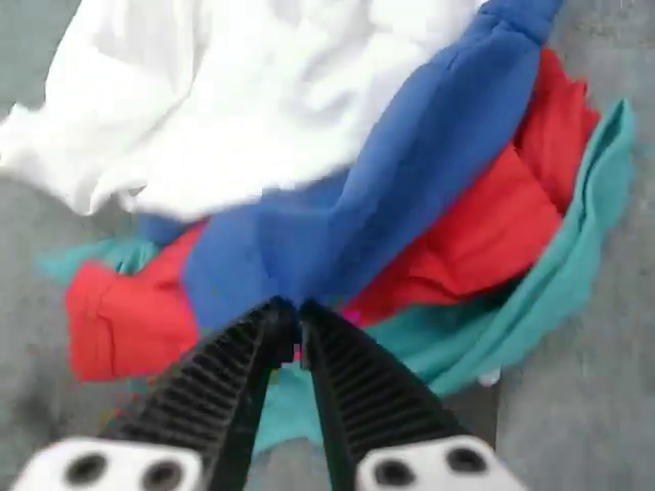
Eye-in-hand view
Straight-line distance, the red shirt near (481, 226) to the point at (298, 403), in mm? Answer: 133 millimetres
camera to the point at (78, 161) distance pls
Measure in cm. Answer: 23.2 centimetres
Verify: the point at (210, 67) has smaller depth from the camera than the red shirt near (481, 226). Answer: no
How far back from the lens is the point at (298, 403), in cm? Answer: 23.8 centimetres
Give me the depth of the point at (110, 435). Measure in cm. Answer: 7.8 centimetres
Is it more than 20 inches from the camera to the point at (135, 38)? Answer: no
